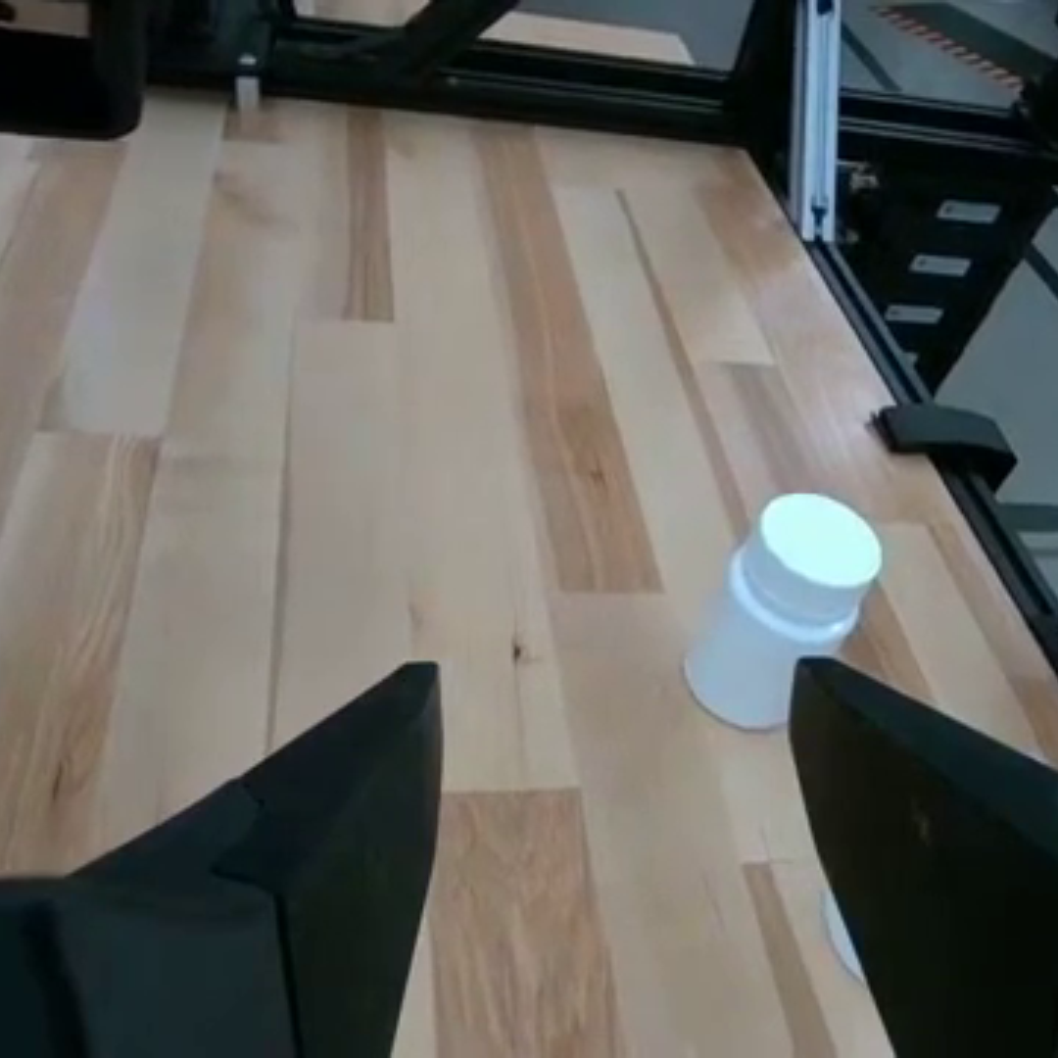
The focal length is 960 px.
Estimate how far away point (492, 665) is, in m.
0.304
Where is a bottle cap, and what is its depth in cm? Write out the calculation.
Position in the image: (812, 548)
Edge pixels: (757, 528), (865, 588)
Span in pixels = √((865 - 757)² + (588 - 528)²) = 124 px
True span ≈ 3.3 cm
Depth = focal length · true span / span in pixels = 960 · 3.3 / 124 = 25.5 cm
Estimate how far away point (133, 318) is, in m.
0.391
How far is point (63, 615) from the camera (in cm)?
28.9
